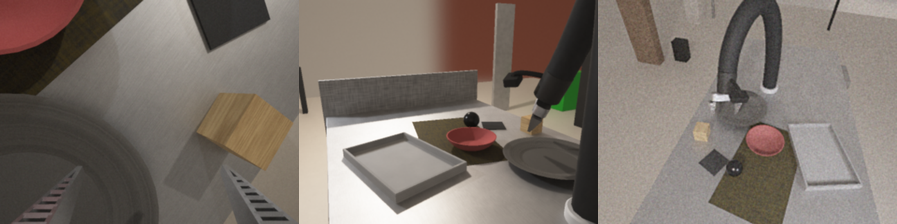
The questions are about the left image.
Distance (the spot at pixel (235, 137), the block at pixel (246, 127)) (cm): 1.2
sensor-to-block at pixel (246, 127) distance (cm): 15.2
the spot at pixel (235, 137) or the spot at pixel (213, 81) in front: spot at pixel (235, 137)
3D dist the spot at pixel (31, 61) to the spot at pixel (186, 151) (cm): 16.8
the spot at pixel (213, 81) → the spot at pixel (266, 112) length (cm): 6.0
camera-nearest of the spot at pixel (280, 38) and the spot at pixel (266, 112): spot at pixel (266, 112)
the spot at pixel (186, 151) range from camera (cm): 19.7
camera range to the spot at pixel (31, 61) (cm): 15.4
